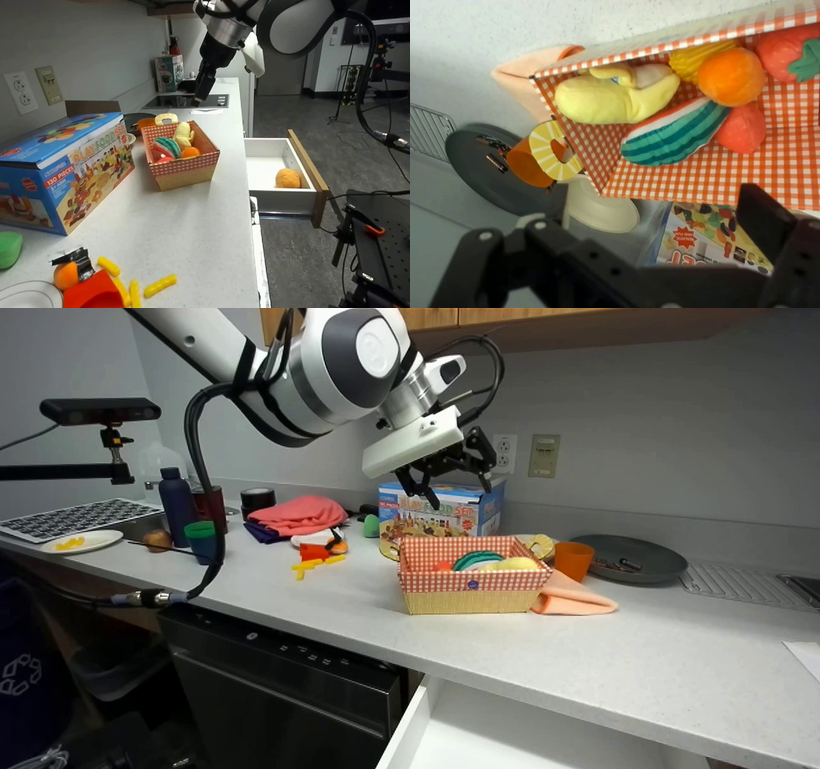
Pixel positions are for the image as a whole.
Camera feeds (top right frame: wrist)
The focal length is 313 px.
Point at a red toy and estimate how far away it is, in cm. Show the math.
Pixel: (742, 129)
Opposite edges: (732, 150), (757, 107)
Size in pixels = √((757 - 732)² + (150 - 107)²) = 50 px
True size ≈ 5.0 cm
Distance = focal length · true size / size in pixels = 313 · 5.0 / 50 = 31.3 cm
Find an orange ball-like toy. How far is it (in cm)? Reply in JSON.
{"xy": [731, 77], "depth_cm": 25.7}
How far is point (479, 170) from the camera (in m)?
0.654
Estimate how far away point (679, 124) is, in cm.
30.2
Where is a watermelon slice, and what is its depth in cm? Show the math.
Pixel: (675, 133)
Opposite edges: (666, 111), (688, 156)
Size in pixels = √((688 - 666)² + (156 - 111)²) = 50 px
True size ≈ 5.0 cm
Distance = focal length · true size / size in pixels = 313 · 5.0 / 50 = 31.3 cm
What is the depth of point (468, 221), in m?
0.692
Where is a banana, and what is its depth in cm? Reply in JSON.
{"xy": [611, 95], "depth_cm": 29.9}
